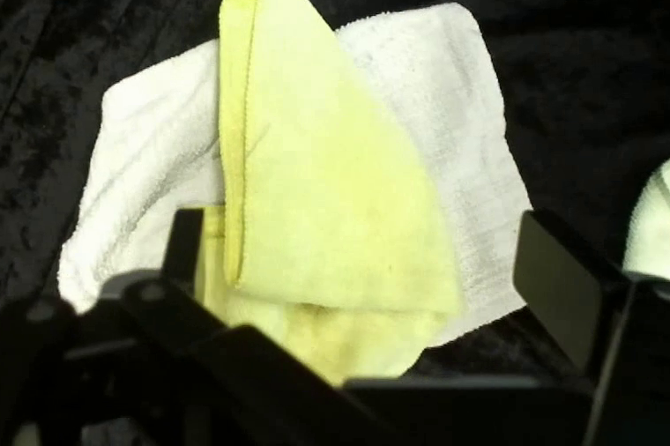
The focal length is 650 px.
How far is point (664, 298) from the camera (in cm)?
11.6
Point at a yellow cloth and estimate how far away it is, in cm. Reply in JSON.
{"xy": [329, 261], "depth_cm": 31.5}
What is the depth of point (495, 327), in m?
0.376
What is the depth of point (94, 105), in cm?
36.7
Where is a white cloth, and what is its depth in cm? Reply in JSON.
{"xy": [419, 52], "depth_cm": 35.5}
